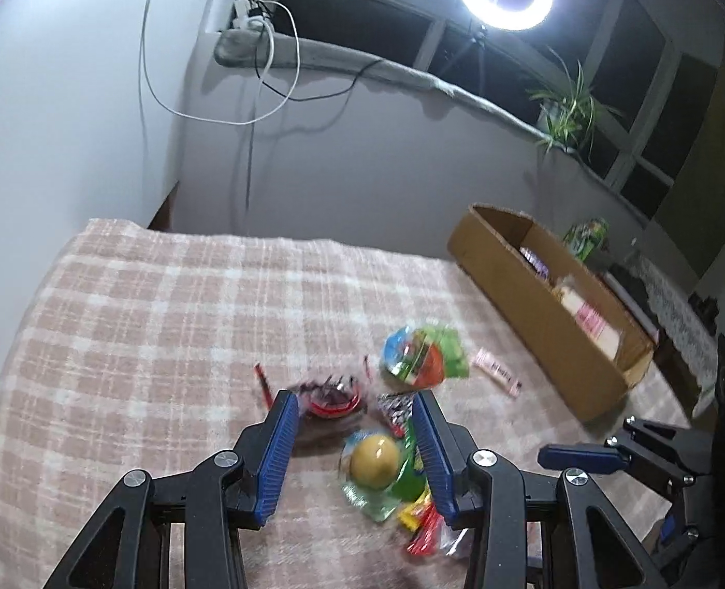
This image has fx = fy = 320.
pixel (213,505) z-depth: 2.2 in
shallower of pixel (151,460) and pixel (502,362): Pixel (151,460)
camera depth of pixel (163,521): 2.2 in
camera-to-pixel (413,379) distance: 7.5 in
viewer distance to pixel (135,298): 6.9 in
